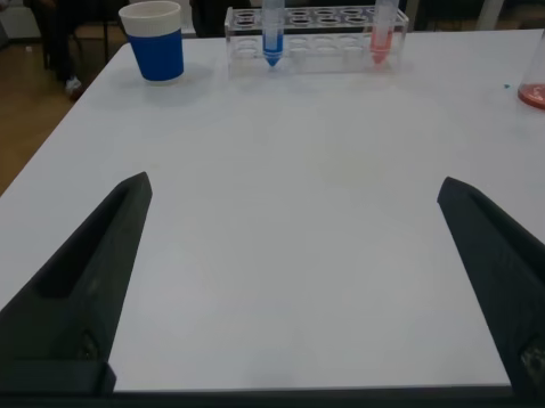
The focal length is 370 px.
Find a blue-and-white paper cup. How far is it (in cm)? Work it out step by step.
Position in the image: (151, 18)
Edge pixels: (130, 42), (180, 40)
Span in pixels = sqrt((180 - 130)**2 + (42 - 40)**2) = 50 px
True span ~ 6.2 cm
Distance from the camera = focal length * true span / span in pixels = 370 * 6.2 / 50 = 45.9 cm
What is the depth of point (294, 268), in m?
0.274
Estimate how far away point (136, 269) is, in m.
0.276
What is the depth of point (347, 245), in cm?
28.8
